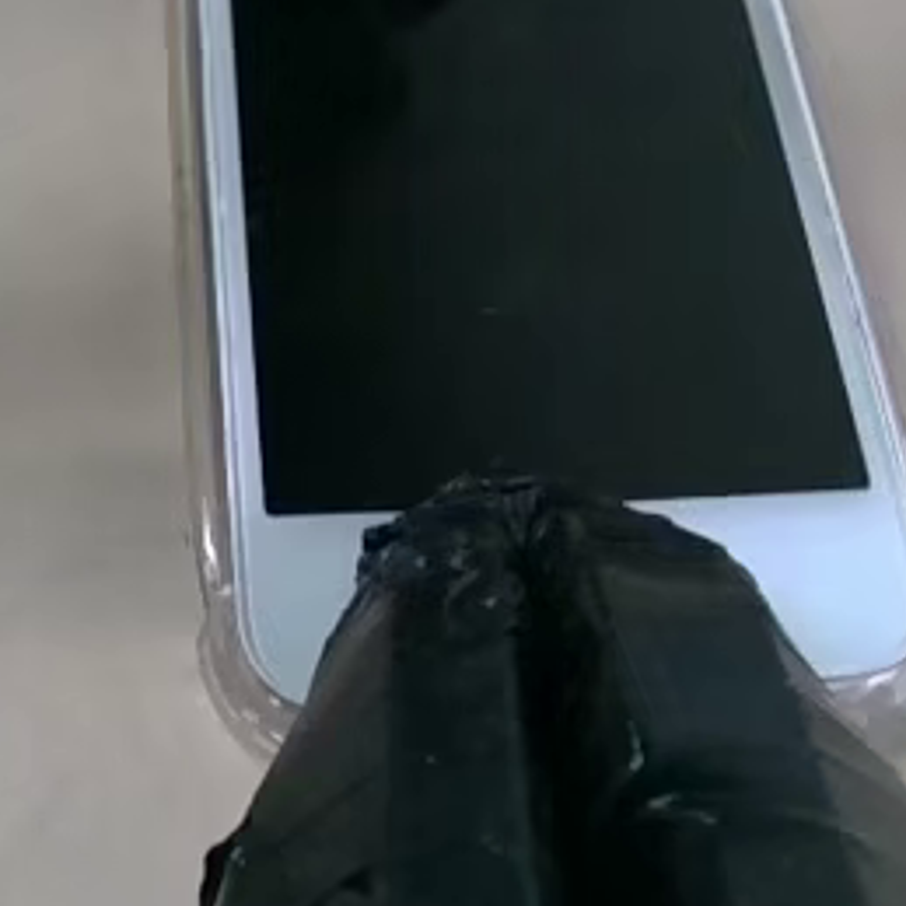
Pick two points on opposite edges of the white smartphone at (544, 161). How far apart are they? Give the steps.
True size: about 5.8 cm
Edges: (197, 177), (819, 149)
Size in the image = sqrt((819 - 197)^2 + (177 - 149)^2) = 623 px
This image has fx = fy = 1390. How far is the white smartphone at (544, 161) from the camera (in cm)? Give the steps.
Depth = focal length * true size / size in the image = 1390 * 5.8 / 623 = 12.9 cm
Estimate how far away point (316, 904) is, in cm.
6.0
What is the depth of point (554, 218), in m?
0.124
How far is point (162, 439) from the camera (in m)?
0.116
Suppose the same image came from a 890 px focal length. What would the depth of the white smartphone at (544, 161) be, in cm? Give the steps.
Depth = focal length * true size / size in the image = 890 * 5.8 / 623 = 8.3 cm
